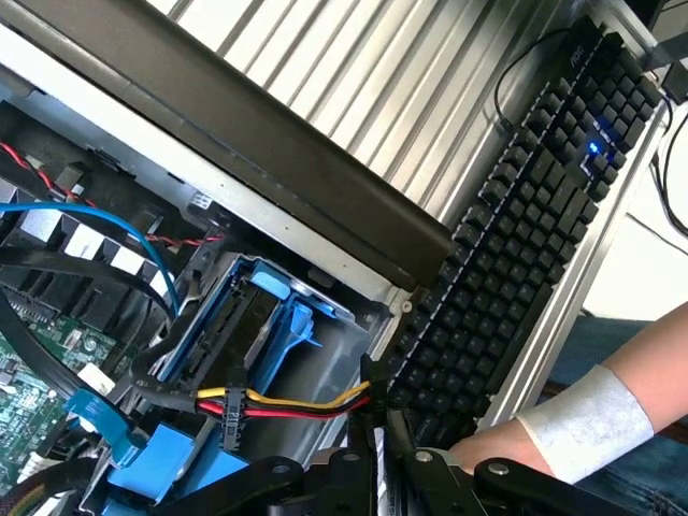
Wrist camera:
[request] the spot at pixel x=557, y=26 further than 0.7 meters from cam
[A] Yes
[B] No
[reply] B
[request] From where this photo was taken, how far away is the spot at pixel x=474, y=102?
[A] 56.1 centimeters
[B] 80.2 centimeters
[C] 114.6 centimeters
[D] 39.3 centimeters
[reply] D
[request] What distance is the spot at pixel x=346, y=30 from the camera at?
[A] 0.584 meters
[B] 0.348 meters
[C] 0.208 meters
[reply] B
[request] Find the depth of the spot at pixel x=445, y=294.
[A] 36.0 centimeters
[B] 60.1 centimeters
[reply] A
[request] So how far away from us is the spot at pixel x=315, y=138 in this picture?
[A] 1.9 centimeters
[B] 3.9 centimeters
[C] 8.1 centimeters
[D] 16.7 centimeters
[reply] D
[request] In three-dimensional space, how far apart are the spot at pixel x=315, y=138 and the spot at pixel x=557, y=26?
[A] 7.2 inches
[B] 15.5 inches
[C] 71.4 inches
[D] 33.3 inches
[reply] B
